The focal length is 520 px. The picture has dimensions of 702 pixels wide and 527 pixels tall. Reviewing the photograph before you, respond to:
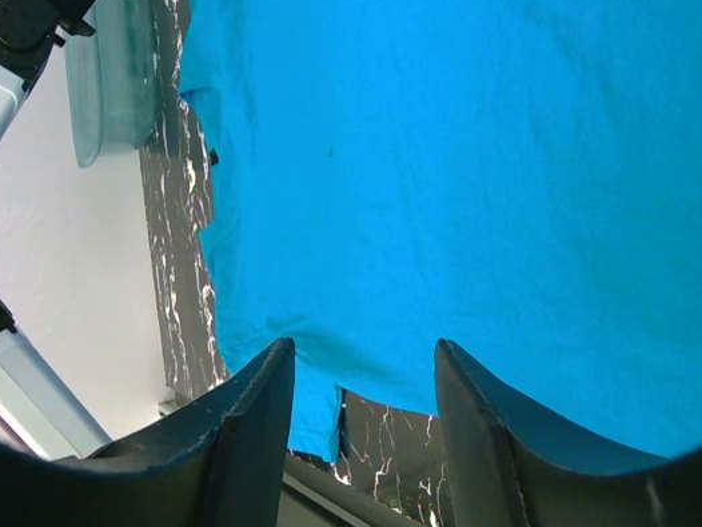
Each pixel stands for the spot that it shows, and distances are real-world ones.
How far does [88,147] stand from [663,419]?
834 mm

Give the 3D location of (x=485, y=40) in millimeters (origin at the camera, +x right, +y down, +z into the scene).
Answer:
(63, -105, 246)

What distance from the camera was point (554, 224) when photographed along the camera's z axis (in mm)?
224

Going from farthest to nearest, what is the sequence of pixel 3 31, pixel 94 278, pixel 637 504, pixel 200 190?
pixel 94 278
pixel 200 190
pixel 3 31
pixel 637 504

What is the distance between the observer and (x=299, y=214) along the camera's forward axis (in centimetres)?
41.0

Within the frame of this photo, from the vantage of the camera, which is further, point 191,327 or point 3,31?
point 191,327

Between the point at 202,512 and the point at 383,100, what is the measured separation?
11.06 inches

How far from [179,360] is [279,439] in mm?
684

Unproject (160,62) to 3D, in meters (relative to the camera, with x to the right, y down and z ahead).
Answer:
(-0.244, -0.258, 0.682)

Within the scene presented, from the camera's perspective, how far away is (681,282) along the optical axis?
182 millimetres

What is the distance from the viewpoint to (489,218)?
0.25 m

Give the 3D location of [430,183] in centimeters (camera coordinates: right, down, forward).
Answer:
(4.4, -4.4, 28.7)

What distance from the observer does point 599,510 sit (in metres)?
0.05

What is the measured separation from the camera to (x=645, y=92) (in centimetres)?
18.7

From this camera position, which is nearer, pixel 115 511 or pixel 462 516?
pixel 115 511

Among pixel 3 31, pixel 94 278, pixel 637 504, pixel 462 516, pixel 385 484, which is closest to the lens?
pixel 637 504

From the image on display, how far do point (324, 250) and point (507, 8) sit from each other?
0.20 m

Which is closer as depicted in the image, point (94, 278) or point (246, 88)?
point (246, 88)

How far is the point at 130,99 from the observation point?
0.73 metres

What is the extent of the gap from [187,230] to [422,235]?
43.7cm

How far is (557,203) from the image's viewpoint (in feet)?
0.73

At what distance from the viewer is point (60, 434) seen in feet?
1.62

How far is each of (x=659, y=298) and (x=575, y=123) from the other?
3.04 inches
